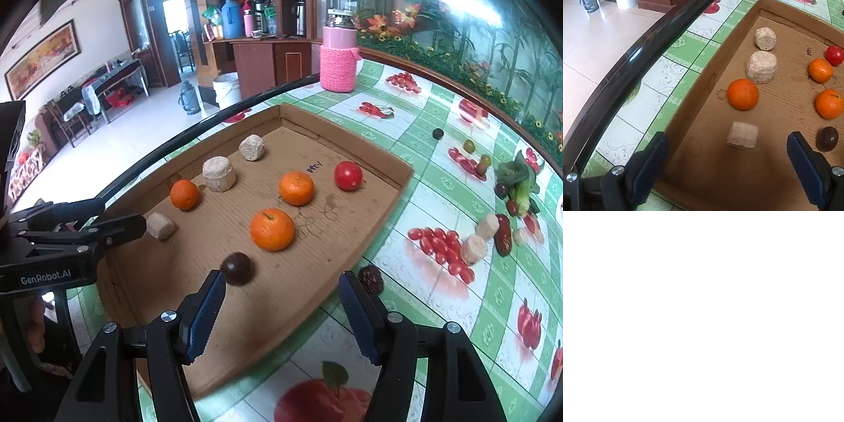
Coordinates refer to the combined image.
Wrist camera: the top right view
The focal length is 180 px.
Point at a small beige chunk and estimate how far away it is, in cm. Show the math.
Position in the image: (766, 39)
Opposite edges: (754, 39), (776, 39)
Apparent size = 776 - 754 = 22 px
Real size ≈ 2.9 cm
Depth = focal length · real size / apparent size = 180 · 2.9 / 22 = 23.7 cm
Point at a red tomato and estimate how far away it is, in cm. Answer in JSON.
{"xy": [835, 56], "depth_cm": 22.9}
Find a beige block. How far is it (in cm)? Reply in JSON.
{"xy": [742, 135], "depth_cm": 14.7}
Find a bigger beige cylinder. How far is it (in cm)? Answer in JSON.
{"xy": [761, 67], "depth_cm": 18.4}
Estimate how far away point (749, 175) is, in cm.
14.8
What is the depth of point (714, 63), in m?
0.18
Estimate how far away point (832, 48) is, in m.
0.23
